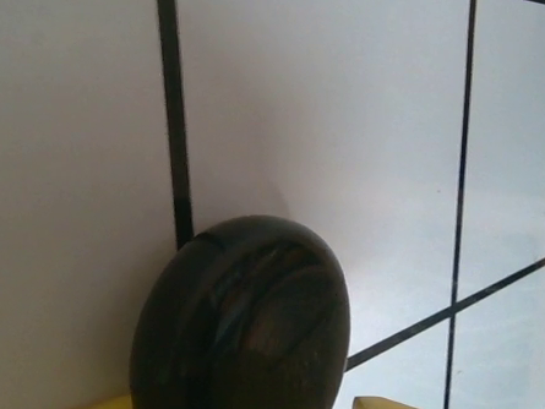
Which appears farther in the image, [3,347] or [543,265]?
[543,265]

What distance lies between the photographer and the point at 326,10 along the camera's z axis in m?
0.11

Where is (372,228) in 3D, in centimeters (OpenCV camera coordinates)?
(2.6, 0.6, 12.9)

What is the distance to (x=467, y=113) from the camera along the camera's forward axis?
152 mm

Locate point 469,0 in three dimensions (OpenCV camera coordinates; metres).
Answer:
(0.056, -0.057, 0.144)

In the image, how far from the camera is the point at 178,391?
0.218 feet

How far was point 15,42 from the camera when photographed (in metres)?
0.07

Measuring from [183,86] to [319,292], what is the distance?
44 millimetres

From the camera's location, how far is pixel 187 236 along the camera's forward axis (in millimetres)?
92

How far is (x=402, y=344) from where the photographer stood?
0.14m

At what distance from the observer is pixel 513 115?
0.17 metres

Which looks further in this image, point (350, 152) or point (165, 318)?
point (350, 152)

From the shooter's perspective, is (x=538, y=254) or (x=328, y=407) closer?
(x=328, y=407)

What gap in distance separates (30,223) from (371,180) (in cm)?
8.3

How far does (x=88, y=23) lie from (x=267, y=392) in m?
0.06

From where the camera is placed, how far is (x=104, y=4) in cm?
7.7

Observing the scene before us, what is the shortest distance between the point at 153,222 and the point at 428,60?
90 mm

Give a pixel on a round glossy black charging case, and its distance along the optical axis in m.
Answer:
(241,350), 0.070 m
